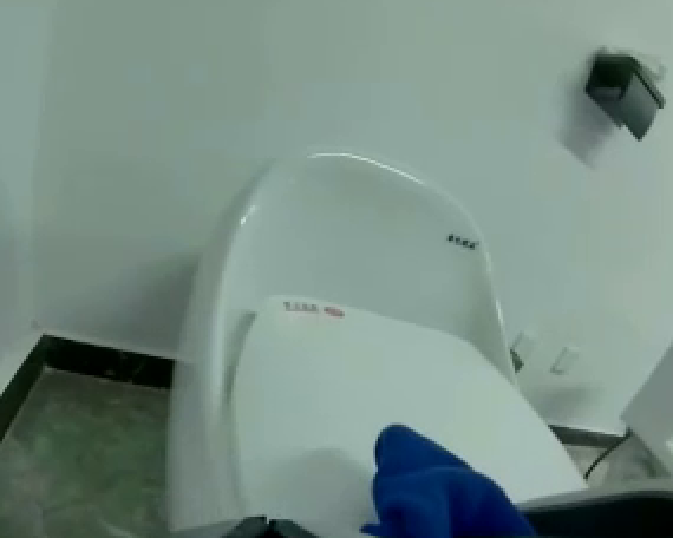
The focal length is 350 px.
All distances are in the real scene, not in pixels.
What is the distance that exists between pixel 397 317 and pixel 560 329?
2.793 feet

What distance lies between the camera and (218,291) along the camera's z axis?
0.311 metres

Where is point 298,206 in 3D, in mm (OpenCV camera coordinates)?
(-40, -69, 395)

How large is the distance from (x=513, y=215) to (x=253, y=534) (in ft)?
2.987

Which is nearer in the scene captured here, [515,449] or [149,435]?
[515,449]

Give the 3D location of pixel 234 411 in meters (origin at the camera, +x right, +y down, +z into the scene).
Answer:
(-0.068, 0.097, 0.221)

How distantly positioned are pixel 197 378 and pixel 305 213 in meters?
0.219

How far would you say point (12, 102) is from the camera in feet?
1.350

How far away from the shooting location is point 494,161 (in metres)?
0.783

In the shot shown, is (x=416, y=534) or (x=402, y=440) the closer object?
(x=416, y=534)

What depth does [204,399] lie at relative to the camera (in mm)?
239

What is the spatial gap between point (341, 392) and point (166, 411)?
59.7cm

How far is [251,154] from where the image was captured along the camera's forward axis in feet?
2.125

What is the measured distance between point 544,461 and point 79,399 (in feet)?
2.710

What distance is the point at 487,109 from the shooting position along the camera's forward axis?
73.6 cm

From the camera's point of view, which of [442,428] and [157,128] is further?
[157,128]

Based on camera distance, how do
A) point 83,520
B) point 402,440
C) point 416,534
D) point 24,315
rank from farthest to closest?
1. point 24,315
2. point 83,520
3. point 402,440
4. point 416,534

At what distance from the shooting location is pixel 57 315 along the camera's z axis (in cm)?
62.9

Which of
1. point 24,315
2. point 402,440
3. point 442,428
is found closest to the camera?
point 402,440

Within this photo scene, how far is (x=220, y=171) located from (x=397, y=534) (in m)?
0.650

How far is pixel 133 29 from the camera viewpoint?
0.508 m

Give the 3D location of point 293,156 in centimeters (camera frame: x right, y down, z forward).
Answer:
(-4.4, -12.4, 39.3)

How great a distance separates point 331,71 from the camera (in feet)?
2.081
